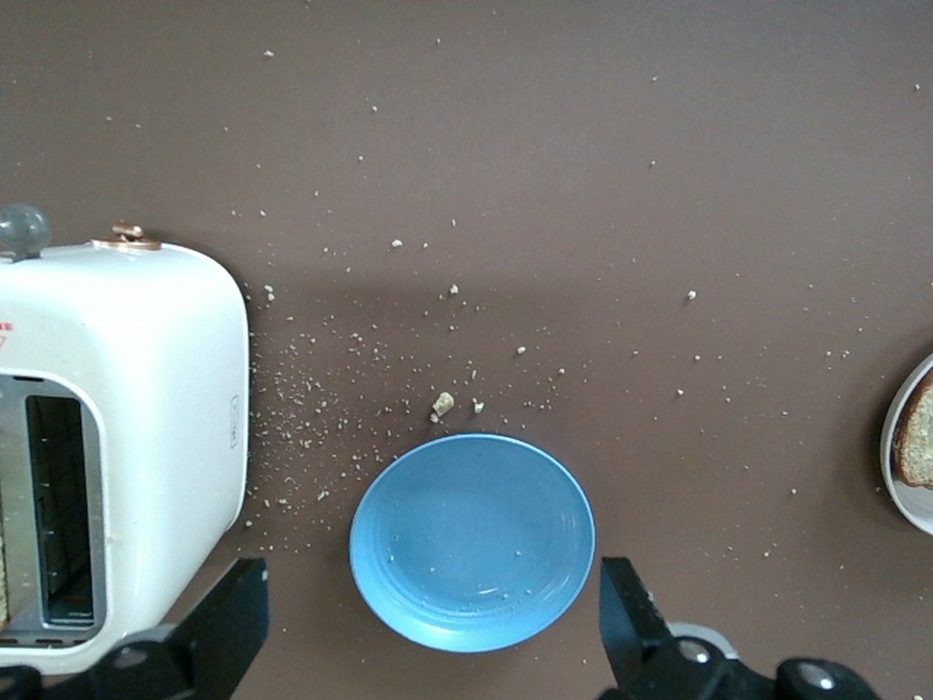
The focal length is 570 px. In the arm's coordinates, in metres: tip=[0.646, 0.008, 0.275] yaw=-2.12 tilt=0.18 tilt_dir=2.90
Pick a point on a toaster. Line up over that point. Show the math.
Toaster: pixel (124, 356)
Spot straight below the gripper: (436, 342)
Gap right in the image ≈ -0.146 m
Gap up in the image ≈ 0.037 m (measured parallel to the ground, though from here the point appears below the landing spot)
Image right, in the arm's axes = (cos(yaw), sin(yaw)) = (cos(-2.12), sin(-2.12)) = (-0.522, -0.853)
Image up, in the arm's axes = (-sin(yaw), cos(yaw)) = (0.853, -0.522)
Move = gap right · image right + gap up · image up = -0.146 · (-0.522, -0.853) + 0.037 · (0.853, -0.522) = (0.108, 0.105) m
New position = tip + move = (0.646, 0.008) + (0.108, 0.105) = (0.754, 0.113) m
Distance to move = √(0.108² + 0.105²) = 0.151 m
Lined up to begin with (within 0.02 m)? 0.151 ≥ 0.02, so no
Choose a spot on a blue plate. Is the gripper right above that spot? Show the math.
Blue plate: pixel (474, 535)
Spot straight below the gripper: (436, 342)
Gap right in the image ≈ 0.024 m
Gap up in the image ≈ -0.164 m
Image right, in the arm's axes = (cos(yaw), sin(yaw)) = (cos(-2.12), sin(-2.12)) = (-0.522, -0.853)
Image up, in the arm's axes = (-sin(yaw), cos(yaw)) = (0.853, -0.522)
Move = gap right · image right + gap up · image up = 0.024 · (-0.522, -0.853) + (-0.164) · (0.853, -0.522) = (-0.152, 0.065) m
New position = tip + move = (0.646, 0.008) + (-0.152, 0.065) = (0.494, 0.073) m
Distance to move = √((-0.152)² + 0.065²) = 0.165 m
Lined up (within 0.02 m)? 0.165 ≥ 0.02, so no
